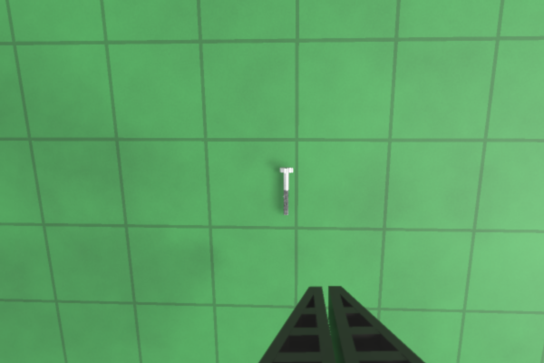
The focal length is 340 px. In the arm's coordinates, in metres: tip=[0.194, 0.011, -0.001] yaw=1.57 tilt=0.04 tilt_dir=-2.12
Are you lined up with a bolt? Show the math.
Bolt: pixel (286, 187)
Going straight down, the gripper lands at: (317, 235)
Error right in the picture ≈ -0.018 m
Error up in the picture ≈ 0.031 m
Picture right, in the arm's axes = (cos(yaw), sin(yaw)) = (cos(1.57), sin(1.57)) = (0.001, 1.000)
Picture up, in the arm's axes = (-sin(yaw), cos(yaw)) = (-1.000, 0.001)
Move = error right × picture right + error up × picture up = -0.018 × (0.001, 1.000) + 0.031 × (-1.000, 0.001) = (-0.031, -0.018) m
Goal = tip + move = (0.194, 0.011) + (-0.031, -0.018) = (0.163, -0.007) m
Distance to move = √((-0.031)² + (-0.018)²) = 0.036 m
Lined up (within 0.02 m)? 0.036 ≥ 0.02, so no
